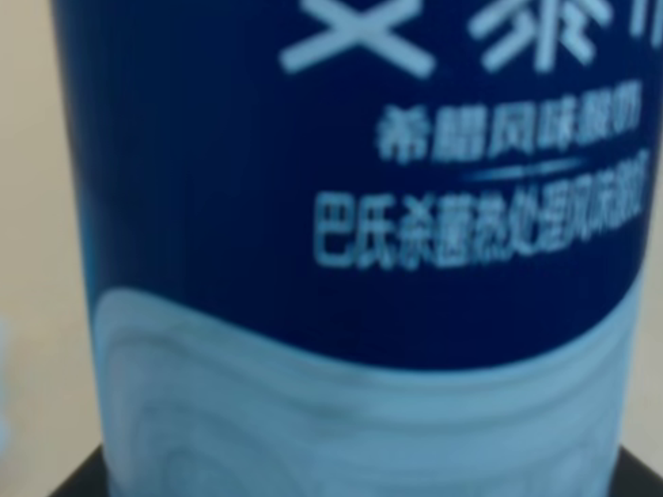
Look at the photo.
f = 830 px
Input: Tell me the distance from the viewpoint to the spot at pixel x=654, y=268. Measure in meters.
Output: 0.393 m.
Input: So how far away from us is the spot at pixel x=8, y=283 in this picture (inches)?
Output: That's 15.2 in.
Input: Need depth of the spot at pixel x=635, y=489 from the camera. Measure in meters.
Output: Around 0.082 m.
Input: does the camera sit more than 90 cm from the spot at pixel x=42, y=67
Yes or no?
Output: no
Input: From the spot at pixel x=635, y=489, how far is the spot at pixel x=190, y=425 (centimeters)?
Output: About 4.4 cm apart.
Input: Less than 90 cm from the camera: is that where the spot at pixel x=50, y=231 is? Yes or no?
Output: yes
